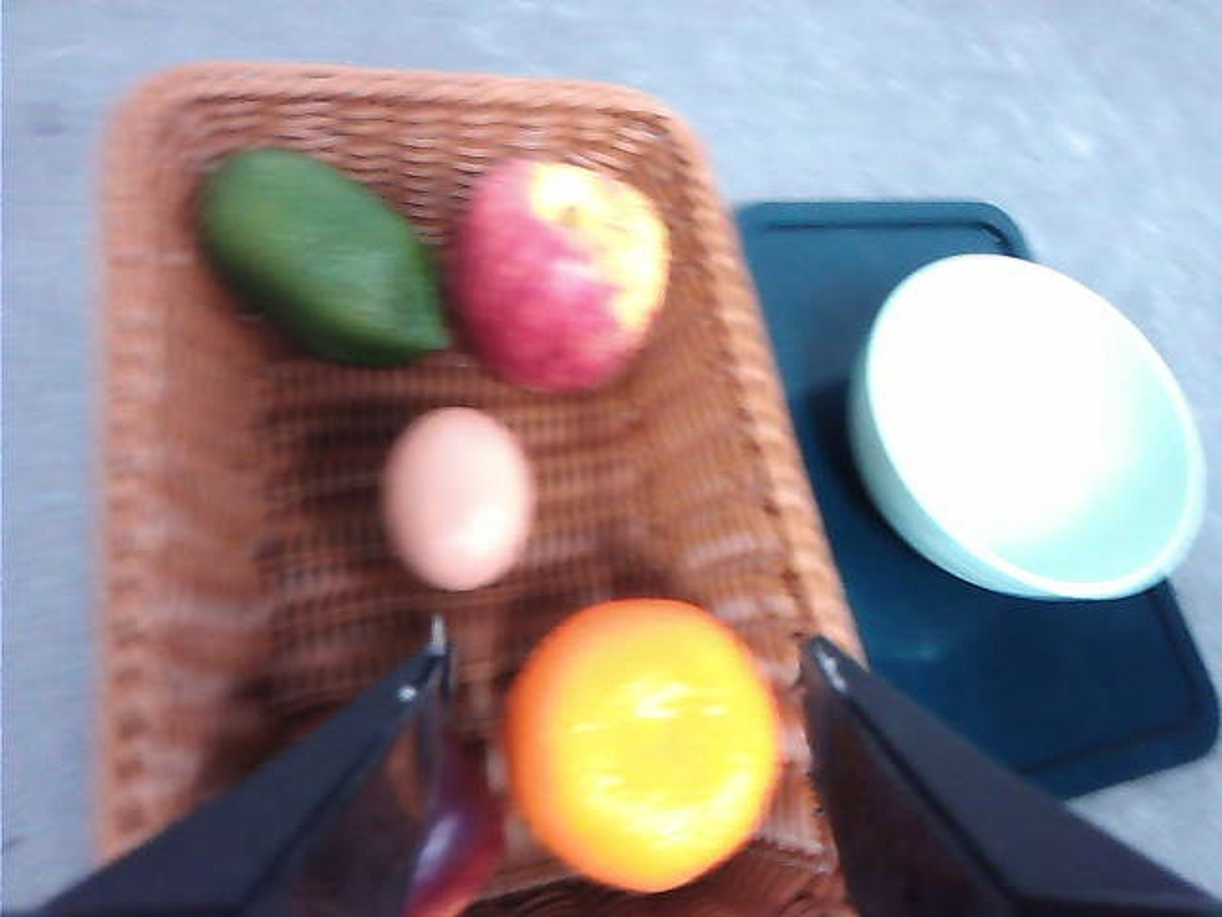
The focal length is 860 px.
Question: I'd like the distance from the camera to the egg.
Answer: 260 mm

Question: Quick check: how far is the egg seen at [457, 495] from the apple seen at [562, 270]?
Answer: 76 mm

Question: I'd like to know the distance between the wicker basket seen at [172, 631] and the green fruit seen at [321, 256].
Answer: 116 mm

